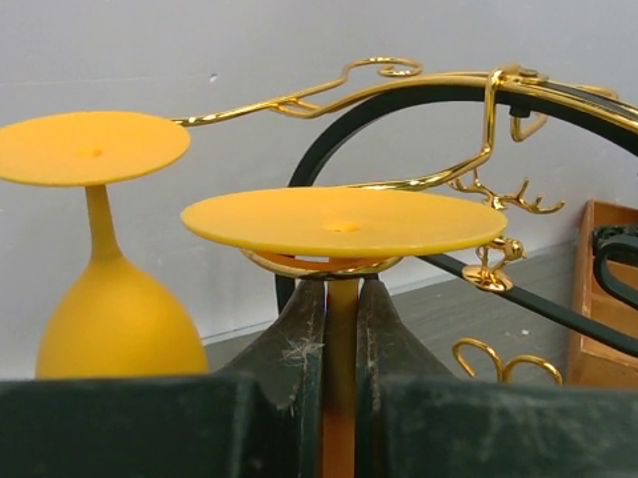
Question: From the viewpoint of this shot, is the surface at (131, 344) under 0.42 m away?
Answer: Yes

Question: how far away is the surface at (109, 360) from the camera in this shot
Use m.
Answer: 0.224 m

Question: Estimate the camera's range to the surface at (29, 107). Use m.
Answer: 0.359 m

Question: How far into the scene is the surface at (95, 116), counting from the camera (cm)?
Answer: 22.9 cm

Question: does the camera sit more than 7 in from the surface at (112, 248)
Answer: Yes

